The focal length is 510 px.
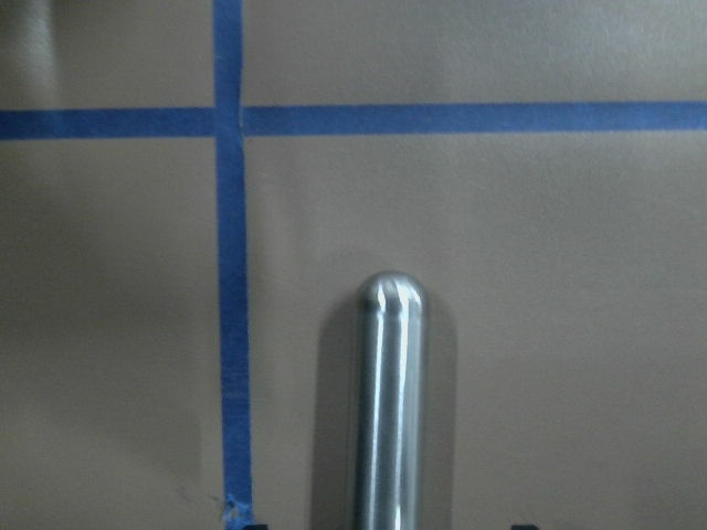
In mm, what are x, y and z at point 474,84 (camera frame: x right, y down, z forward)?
(40, -61, 172)

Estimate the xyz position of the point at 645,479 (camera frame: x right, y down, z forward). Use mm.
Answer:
(102, 74, 179)

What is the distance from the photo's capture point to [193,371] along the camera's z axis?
0.175 meters

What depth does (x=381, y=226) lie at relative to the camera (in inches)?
6.83

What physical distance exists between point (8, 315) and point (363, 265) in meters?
0.122

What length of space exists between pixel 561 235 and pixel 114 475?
174 mm

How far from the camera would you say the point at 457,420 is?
177 mm

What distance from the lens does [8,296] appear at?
0.174m

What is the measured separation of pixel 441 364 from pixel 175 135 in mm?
119

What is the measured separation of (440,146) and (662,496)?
145 millimetres

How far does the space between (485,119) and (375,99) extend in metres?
0.038

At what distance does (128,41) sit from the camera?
170mm

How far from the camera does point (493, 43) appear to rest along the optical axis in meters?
0.171

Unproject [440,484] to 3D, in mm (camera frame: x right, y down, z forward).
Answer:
(30, 75, 178)

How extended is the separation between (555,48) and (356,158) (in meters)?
0.076

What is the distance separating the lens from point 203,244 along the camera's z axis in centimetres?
17.3

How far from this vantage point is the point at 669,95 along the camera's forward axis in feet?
0.565

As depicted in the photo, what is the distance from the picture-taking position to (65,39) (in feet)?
0.557
